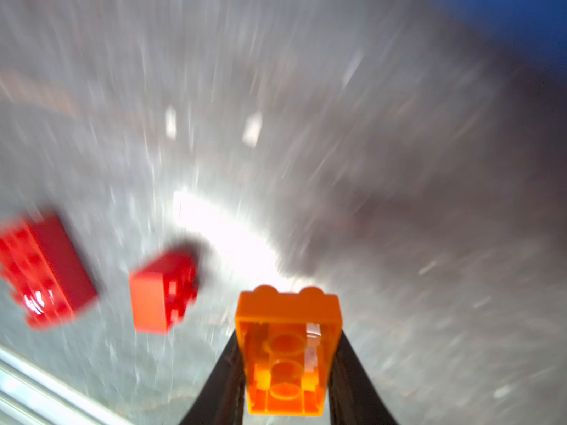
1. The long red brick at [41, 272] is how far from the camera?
14.7cm
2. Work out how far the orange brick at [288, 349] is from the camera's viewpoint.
7.9cm
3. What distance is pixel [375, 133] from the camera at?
12.9cm
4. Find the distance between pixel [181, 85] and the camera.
13.3cm
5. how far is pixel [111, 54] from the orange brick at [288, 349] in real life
16.9cm
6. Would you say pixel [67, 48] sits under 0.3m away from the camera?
Yes
